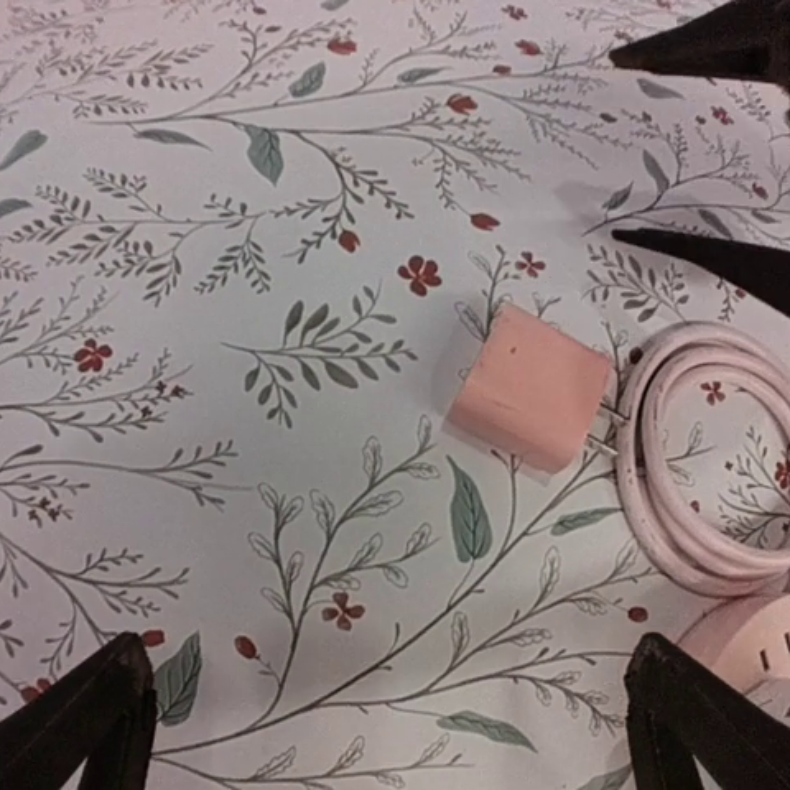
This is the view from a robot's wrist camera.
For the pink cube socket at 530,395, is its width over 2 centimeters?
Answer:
Yes.
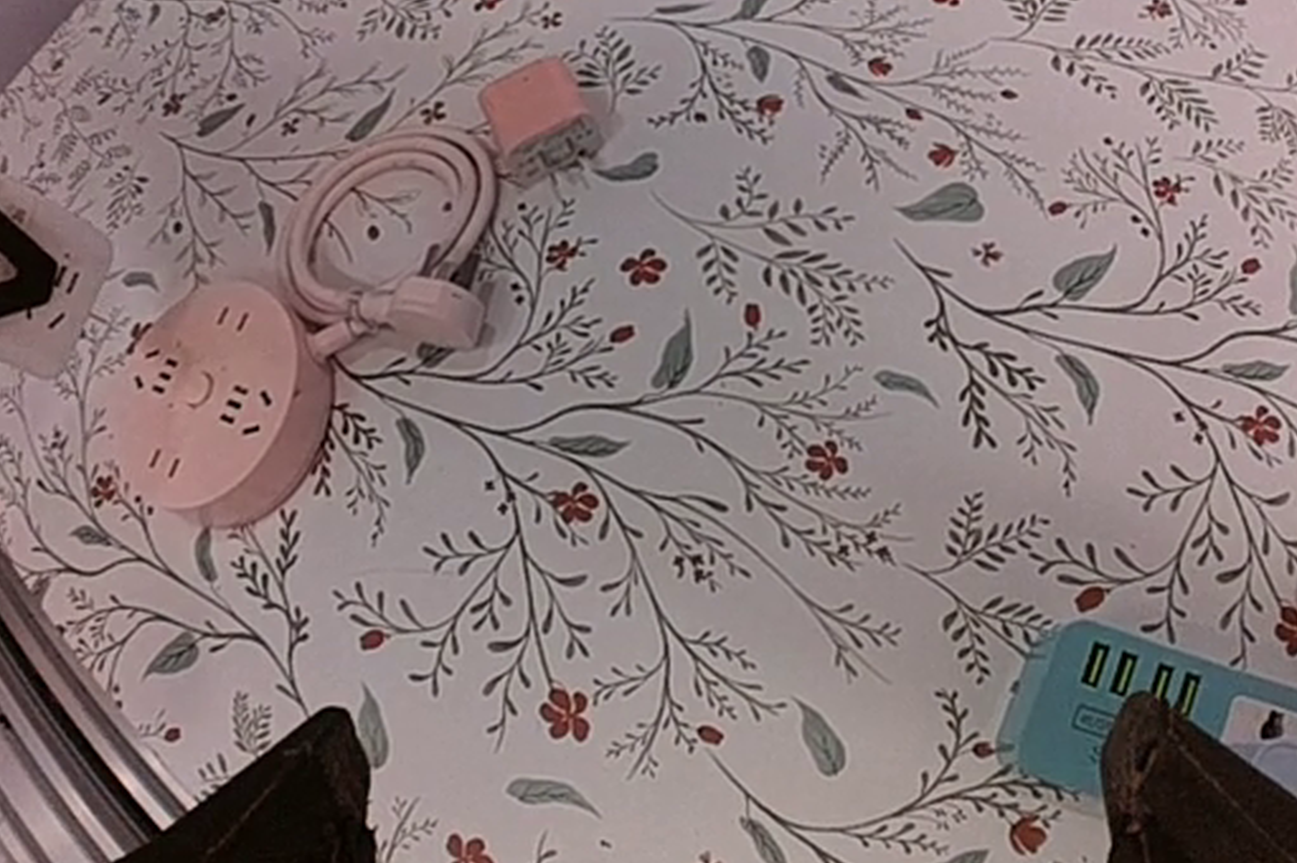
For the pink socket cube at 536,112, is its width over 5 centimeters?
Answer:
No.
